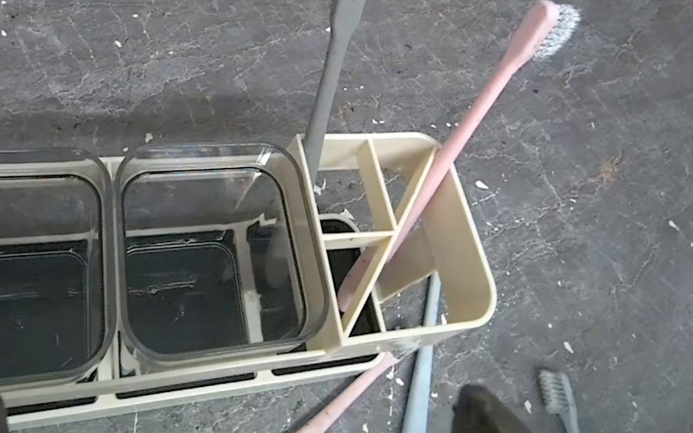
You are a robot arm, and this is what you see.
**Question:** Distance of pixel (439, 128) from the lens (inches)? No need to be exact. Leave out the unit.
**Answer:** 17

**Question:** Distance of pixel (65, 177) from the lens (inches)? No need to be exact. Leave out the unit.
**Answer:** 8

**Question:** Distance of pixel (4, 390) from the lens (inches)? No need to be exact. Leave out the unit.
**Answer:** 7

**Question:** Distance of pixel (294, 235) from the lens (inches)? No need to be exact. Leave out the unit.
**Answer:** 9

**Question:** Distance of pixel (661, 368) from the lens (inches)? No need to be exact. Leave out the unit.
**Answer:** 17

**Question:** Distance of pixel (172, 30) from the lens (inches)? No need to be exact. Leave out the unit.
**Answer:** 14

